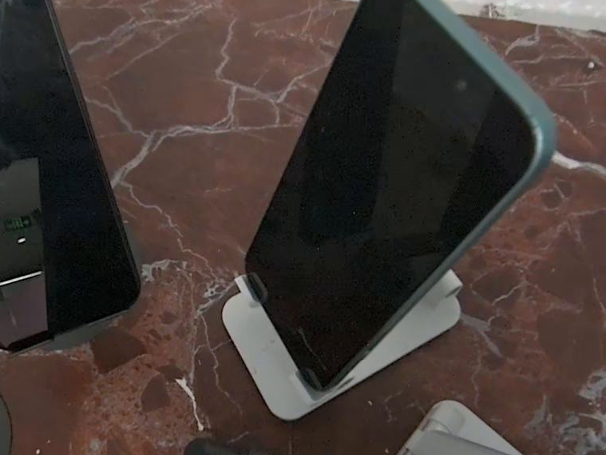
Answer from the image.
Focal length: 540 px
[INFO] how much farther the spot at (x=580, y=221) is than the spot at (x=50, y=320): 10.4 cm
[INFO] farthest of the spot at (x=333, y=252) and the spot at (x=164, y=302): the spot at (x=164, y=302)
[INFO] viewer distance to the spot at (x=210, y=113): 34.5 cm
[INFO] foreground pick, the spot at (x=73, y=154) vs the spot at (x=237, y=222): the spot at (x=73, y=154)
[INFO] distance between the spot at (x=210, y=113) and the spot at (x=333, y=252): 17.3 cm
